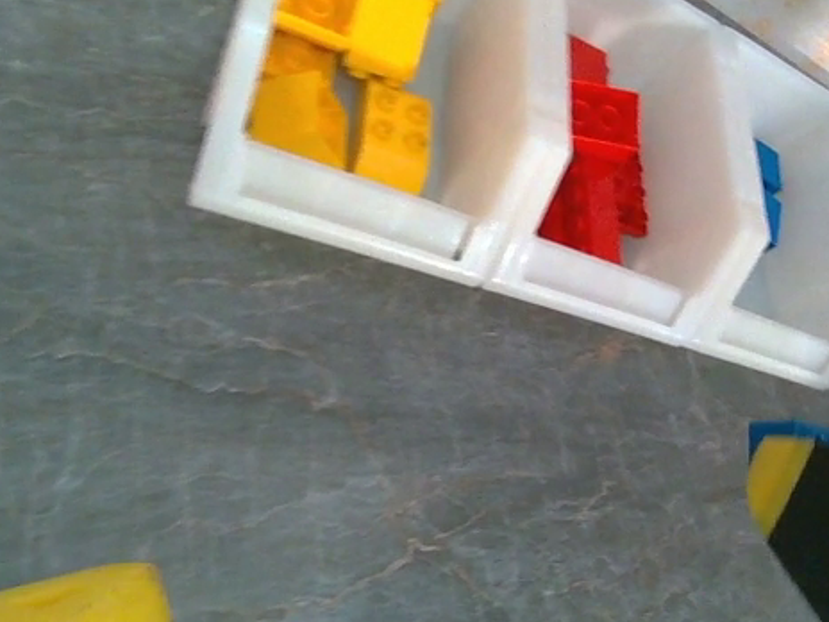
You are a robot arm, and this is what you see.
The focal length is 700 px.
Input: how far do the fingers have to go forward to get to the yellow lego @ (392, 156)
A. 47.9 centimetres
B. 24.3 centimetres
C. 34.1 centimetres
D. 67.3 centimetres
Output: B. 24.3 centimetres
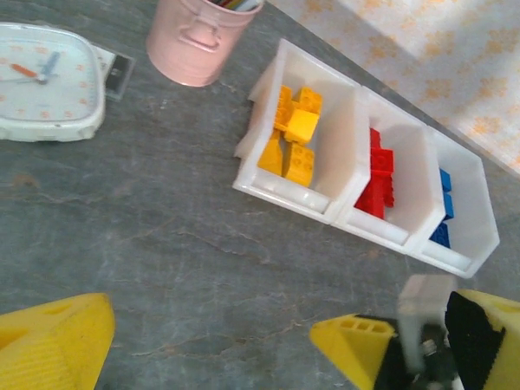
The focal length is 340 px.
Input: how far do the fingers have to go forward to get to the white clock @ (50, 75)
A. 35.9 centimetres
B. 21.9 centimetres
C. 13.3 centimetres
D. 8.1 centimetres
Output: B. 21.9 centimetres
